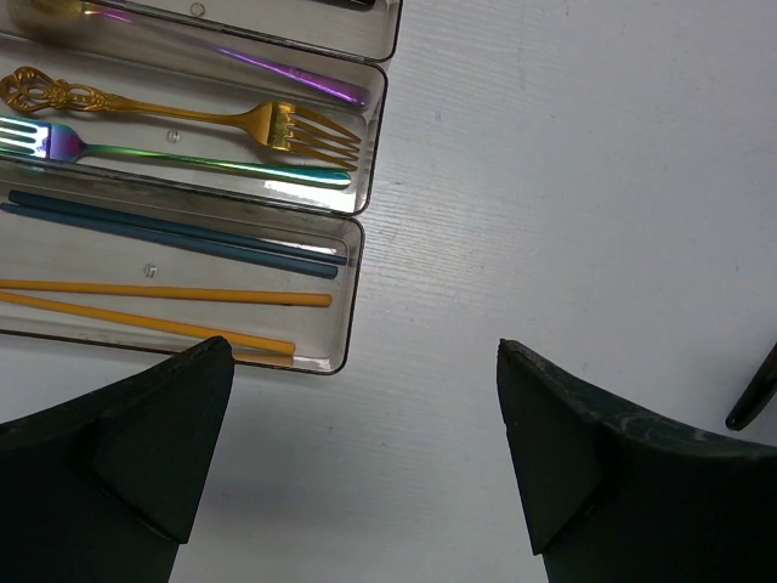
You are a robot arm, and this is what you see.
Need to know: does aligning with the gold fork at pixel [293, 128] require a leftward move of the jaws?
A. No
B. Yes

B.

How far to go forward till I'm level with the gold fork at pixel [293, 128]?
A. 17 centimeters
B. 4 centimeters
C. 8 centimeters

A.

